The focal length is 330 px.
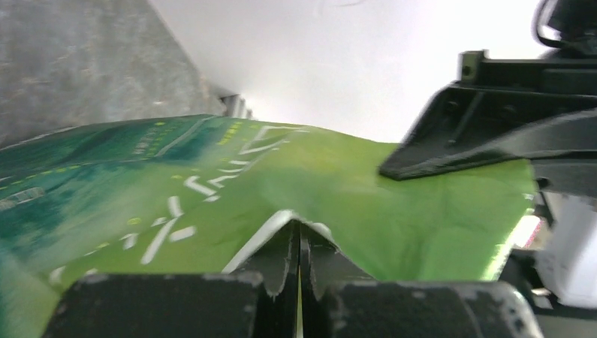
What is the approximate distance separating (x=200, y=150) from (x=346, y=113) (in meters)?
0.472

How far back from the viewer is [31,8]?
0.880 ft

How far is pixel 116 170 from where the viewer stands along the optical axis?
0.162 m

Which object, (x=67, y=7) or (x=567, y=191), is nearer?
(x=567, y=191)

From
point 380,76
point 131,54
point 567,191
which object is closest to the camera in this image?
point 567,191

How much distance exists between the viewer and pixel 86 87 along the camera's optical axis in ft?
1.003

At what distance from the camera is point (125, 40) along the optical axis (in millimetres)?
359

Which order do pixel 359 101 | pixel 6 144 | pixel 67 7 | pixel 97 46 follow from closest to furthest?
pixel 6 144
pixel 67 7
pixel 97 46
pixel 359 101

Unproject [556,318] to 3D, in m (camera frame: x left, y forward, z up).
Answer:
(-0.260, 0.317, -0.150)

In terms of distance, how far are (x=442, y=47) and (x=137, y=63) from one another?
1.379ft

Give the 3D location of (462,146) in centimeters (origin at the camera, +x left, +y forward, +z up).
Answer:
(-8.0, 15.7, 1.1)

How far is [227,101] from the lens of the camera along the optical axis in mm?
579

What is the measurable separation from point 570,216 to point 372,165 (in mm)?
262

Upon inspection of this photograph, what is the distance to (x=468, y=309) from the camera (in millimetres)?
32

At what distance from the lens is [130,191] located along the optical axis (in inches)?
5.98

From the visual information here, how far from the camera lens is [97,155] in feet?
0.594

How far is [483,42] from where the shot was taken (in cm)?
46.7

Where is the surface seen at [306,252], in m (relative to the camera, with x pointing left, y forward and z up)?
(-0.002, 0.091, -0.024)

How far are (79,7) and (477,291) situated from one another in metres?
0.395

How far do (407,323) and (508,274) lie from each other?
1.354 feet

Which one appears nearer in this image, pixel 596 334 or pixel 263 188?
pixel 263 188

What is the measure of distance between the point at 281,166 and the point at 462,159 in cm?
8.8

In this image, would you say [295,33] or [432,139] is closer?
[432,139]
